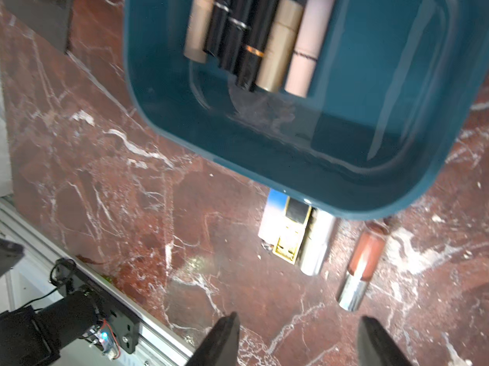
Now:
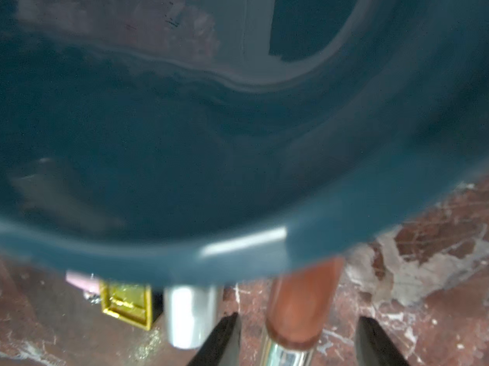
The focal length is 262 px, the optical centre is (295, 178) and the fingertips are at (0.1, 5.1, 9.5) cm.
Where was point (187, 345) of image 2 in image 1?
[309, 273]
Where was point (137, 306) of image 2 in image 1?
[289, 252]
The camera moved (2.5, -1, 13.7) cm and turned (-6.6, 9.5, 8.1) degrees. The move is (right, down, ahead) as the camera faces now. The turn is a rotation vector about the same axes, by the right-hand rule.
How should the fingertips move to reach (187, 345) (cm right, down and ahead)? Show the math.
Match in image 1: (309, 273)
Lens distortion: small
Corrected for the turn = (309, 273) rotated by (6.6, -9.5, -8.1) degrees = (277, 240)
Shift in y = 240 - 345 = -105 px
Pixels from centre = 240 - 178 = 62 px
Depth = (focal length · move down - pixels from centre · move ahead) / shift = (262 · (-1) - 62 · 13.7) / (-105) = (-262 - 849.4) / (-105) = -1111.4 / (-105) = 10.6 cm
Right of the camera ≈ -4.4 cm
Down from the camera ≈ 6.3 cm
Offset = (right, down, depth) - fingertips = (-4.4, 6.3, 10.6) - (0.1, 5.1, 9.5) = (-4.5, 1.2, 1.1) cm
Between the fingers? maybe
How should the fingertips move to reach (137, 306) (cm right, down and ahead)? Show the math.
Match in image 1: (289, 252)
Lens distortion: small
Corrected for the turn = (289, 252) rotated by (6.6, -9.5, -8.1) degrees = (254, 224)
Shift in x = 254 - 137 = 117 px
Pixels from centre = 254 - 295 = -41 px
Depth = (focal length · move right - pixels from centre · move ahead) / shift = (262 · 2.5 - (-41) · 13.7) / 117 = (655 - (-561.7)) / 117 = 1216.7 / 117 = 10.4 cm
Right of the camera ≈ -6.3 cm
Down from the camera ≈ 4.7 cm
Offset = (right, down, depth) - fingertips = (-6.3, 4.7, 10.4) - (0.1, 5.1, 9.5) = (-6.4, -0.4, 0.9) cm
Between the fingers? no
